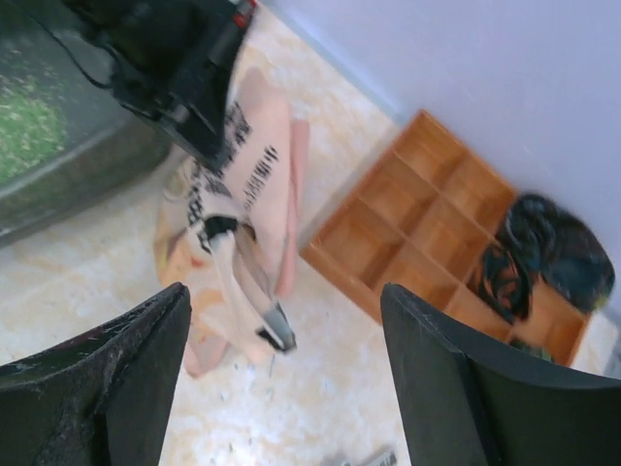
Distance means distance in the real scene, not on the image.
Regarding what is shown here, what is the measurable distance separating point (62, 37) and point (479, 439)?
59.6 centimetres

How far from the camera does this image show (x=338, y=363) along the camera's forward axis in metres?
0.48

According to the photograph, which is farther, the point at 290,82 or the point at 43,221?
the point at 290,82

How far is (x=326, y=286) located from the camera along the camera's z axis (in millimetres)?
505

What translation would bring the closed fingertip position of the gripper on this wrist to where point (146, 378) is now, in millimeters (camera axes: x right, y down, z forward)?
(-33, 15, -46)

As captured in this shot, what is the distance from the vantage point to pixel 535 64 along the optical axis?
45.7cm

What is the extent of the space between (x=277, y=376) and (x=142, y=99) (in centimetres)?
31.6

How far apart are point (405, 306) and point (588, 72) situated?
0.44 meters

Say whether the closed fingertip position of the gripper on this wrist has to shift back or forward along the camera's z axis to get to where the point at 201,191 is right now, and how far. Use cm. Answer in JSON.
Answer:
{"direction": "forward", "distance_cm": 16.4}

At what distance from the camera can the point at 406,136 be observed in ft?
1.84

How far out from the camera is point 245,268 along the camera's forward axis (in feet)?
0.97

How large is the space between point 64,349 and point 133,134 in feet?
1.10

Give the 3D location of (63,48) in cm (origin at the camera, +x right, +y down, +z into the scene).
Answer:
(-29.6, -22.1, 49.1)

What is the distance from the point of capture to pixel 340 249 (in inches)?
20.49

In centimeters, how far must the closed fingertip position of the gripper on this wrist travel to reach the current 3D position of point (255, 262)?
17.6

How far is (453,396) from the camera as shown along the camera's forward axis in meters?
0.09

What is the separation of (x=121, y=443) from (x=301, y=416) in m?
0.40

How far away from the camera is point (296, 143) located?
41.0cm

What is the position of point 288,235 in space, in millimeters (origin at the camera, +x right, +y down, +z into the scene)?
(-20, 2, 375)

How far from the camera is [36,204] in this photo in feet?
1.20

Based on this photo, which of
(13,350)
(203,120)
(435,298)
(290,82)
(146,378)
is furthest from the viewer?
(290,82)

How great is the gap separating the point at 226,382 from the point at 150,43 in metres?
0.33

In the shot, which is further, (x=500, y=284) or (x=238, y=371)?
(x=500, y=284)

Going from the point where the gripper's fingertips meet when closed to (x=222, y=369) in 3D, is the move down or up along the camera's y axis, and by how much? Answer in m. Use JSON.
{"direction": "down", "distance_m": 0.124}

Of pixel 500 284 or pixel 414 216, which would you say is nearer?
pixel 500 284

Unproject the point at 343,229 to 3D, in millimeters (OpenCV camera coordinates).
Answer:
(41, -4, 530)

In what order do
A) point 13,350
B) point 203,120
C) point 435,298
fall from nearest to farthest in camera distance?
point 203,120 → point 13,350 → point 435,298
